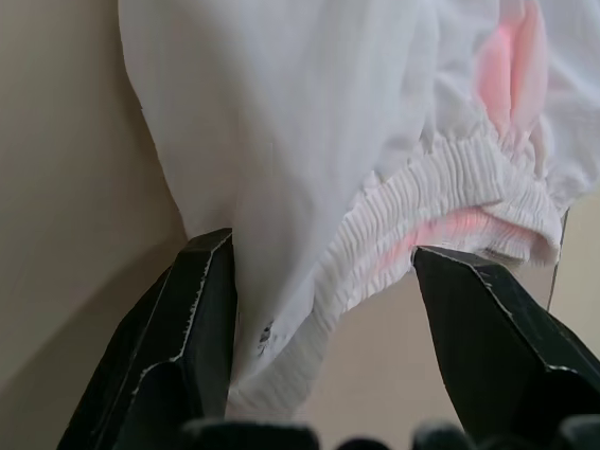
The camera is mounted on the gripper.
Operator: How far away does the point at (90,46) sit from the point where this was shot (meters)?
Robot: 0.080 m
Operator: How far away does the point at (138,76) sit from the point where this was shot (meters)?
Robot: 0.082 m
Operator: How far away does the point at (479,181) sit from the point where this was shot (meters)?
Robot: 0.138 m
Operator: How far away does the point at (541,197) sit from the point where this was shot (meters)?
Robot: 0.176 m
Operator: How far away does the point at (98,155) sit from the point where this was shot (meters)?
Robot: 0.083 m
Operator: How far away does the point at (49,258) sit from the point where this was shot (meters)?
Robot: 0.081 m
